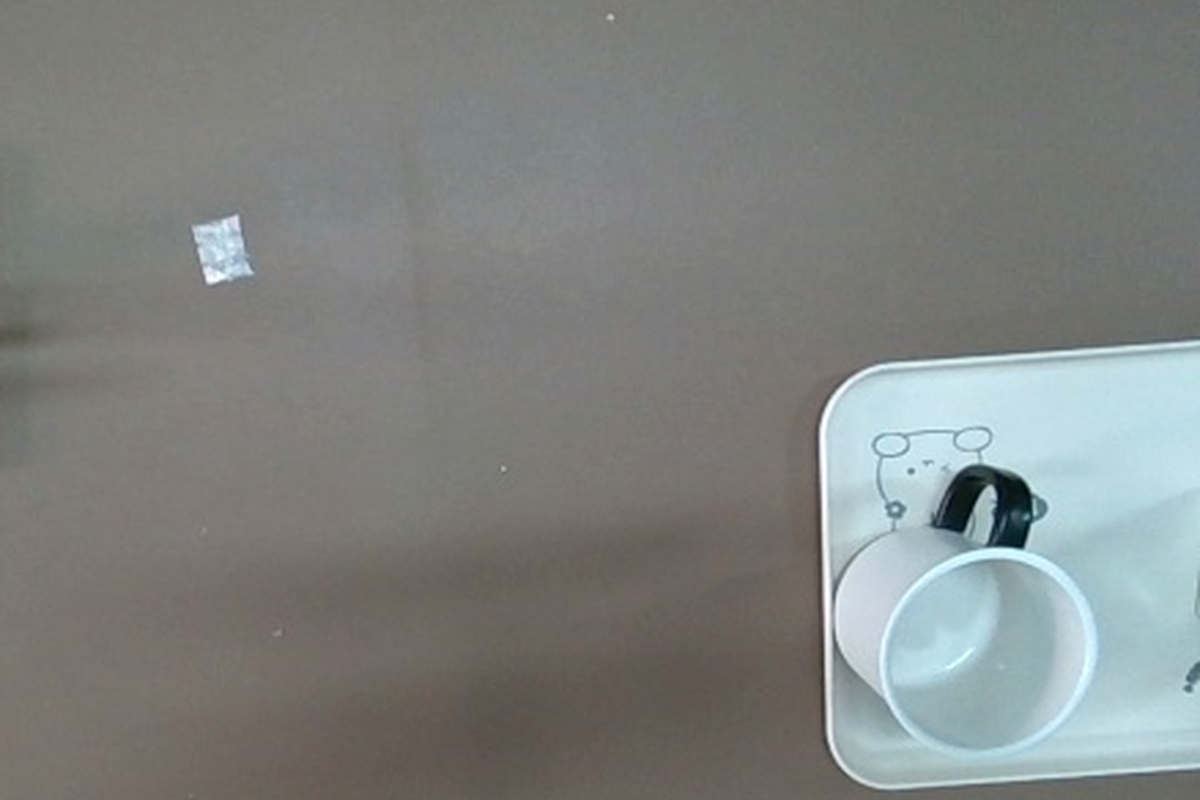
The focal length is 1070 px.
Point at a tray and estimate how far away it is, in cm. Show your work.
Position in the image: (1124, 434)
Edges: (1065, 355), (1093, 773)
Span in pixels = √((1093 - 1065)² + (773 - 355)²) = 419 px
Real span ≈ 21.8 cm
Depth = focal length × real span / span in pixels = 1070 × 21.8 / 419 = 55.7 cm
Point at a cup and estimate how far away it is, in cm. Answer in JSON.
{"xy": [973, 634], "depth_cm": 54.3}
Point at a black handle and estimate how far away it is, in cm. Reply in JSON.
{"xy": [1015, 508], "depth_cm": 46.2}
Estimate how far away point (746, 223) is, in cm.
51.2
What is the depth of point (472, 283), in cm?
51.9
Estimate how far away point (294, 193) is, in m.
0.513
